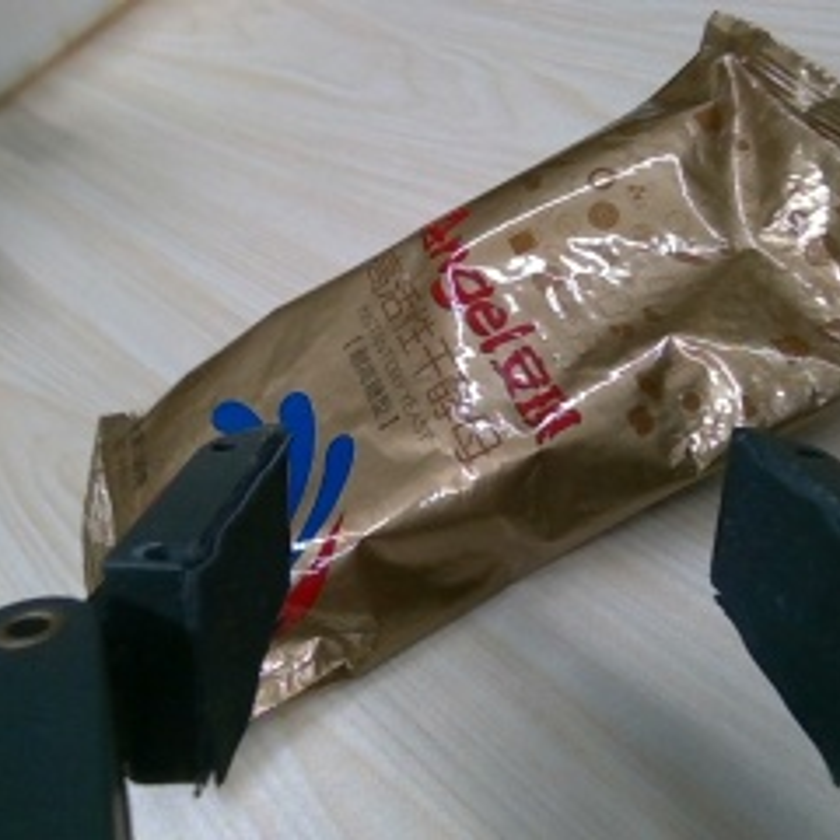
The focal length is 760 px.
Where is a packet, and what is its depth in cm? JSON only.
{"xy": [565, 369], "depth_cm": 14.3}
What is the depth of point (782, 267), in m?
0.14
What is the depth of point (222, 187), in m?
0.27
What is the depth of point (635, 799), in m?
0.13
